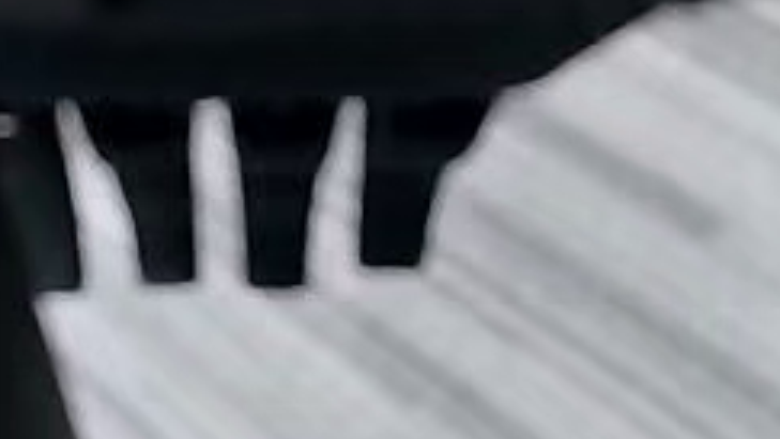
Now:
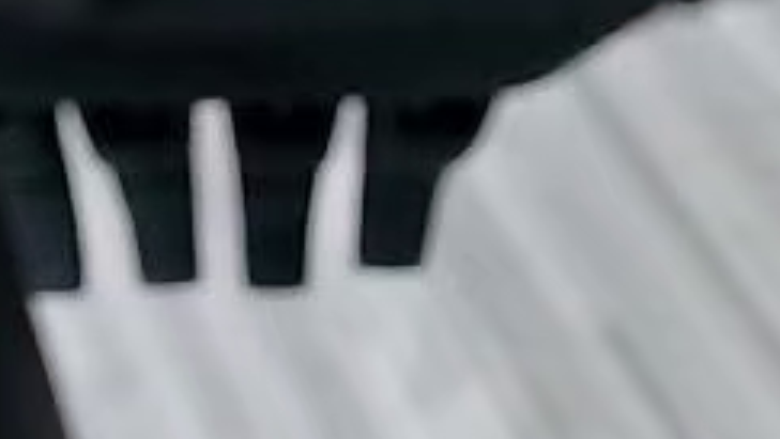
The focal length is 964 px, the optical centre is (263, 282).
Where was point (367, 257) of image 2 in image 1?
on the gripper
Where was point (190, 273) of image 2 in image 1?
on the gripper
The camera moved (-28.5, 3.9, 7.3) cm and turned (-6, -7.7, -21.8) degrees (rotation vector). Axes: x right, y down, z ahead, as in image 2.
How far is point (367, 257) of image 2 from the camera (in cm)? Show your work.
Match in image 1: it moves with the camera, so can't triangulate
Estimated depth ≈ 14.3 cm
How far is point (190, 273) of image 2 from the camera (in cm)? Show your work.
Match in image 1: it moves with the camera, so can't triangulate
Estimated depth ≈ 13.8 cm
